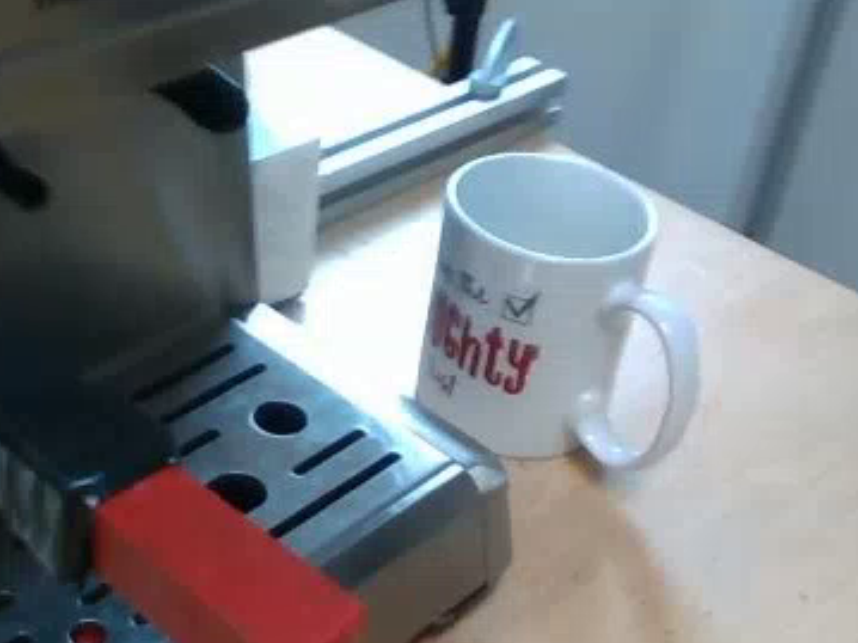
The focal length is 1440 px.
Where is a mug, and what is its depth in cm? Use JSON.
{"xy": [550, 235], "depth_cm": 59.3}
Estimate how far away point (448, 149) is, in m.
0.745
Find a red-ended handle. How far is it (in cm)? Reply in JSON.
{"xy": [252, 615], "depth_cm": 22.8}
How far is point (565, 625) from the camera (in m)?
0.509
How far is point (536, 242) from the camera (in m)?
0.597
